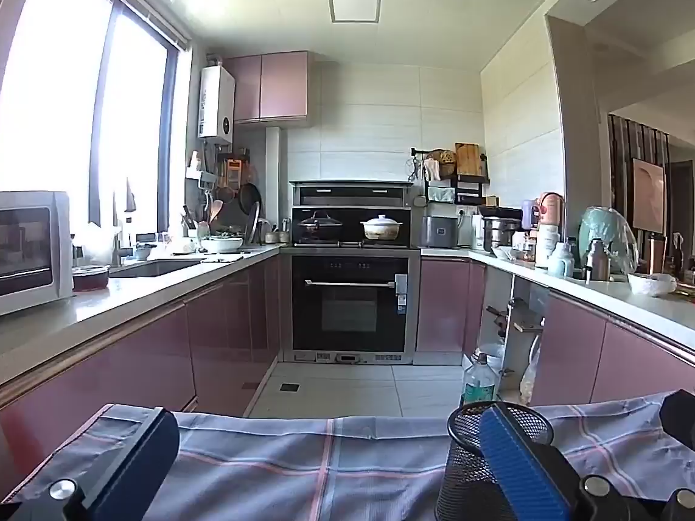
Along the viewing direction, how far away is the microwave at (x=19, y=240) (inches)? ~22.1 inches
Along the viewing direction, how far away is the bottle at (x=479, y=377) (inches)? ~69.6 inches
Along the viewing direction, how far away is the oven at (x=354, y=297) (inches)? ~96.6 inches
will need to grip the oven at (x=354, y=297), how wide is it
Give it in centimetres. ~84.5 centimetres
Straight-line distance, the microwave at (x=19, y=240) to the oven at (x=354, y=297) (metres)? ~2.056 metres
